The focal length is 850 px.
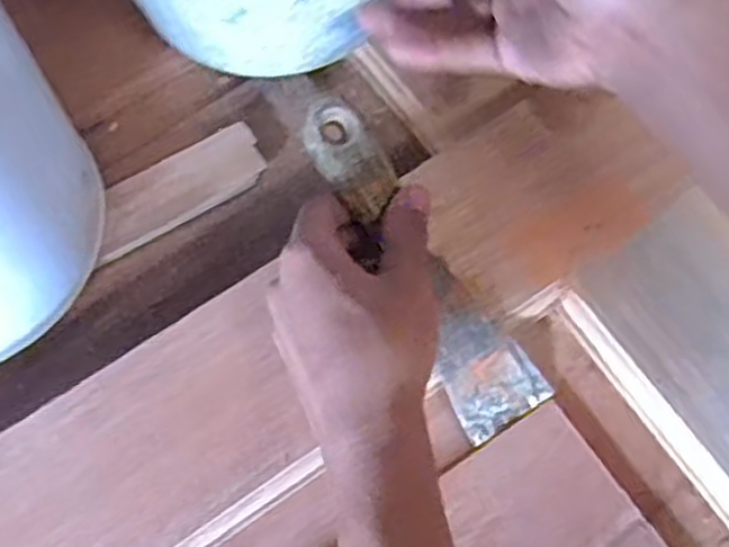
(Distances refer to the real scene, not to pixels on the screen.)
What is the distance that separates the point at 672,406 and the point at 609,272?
0.07 meters

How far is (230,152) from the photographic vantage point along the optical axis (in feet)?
1.63

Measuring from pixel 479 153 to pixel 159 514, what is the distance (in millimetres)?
245

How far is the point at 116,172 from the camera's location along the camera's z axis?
0.50m

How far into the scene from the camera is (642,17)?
0.32 m

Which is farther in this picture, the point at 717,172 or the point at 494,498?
the point at 494,498

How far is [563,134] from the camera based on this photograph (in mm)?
459

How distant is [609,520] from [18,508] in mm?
276

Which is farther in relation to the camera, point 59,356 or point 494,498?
point 59,356

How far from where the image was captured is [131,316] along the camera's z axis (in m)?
0.48

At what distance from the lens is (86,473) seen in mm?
406

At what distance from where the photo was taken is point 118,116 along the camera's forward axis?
51.0 cm

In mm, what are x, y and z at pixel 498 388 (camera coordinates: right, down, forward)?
(66, 57, 424)

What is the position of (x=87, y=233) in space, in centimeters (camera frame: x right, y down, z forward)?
(-14.9, -2.1, 45.4)

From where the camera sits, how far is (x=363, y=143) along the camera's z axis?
0.41 m

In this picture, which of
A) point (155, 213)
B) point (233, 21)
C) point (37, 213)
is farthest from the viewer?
point (155, 213)

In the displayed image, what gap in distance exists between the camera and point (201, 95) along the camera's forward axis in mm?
517

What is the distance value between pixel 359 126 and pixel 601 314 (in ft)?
0.50

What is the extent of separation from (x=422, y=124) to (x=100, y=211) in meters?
0.19

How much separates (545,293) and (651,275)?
56 millimetres

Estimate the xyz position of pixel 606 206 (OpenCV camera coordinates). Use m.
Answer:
(0.126, -0.035, 0.448)

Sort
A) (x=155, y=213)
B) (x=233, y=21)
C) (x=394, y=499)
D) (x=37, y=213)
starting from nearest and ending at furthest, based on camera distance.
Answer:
1. (x=394, y=499)
2. (x=37, y=213)
3. (x=233, y=21)
4. (x=155, y=213)

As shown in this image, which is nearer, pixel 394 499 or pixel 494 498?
pixel 394 499
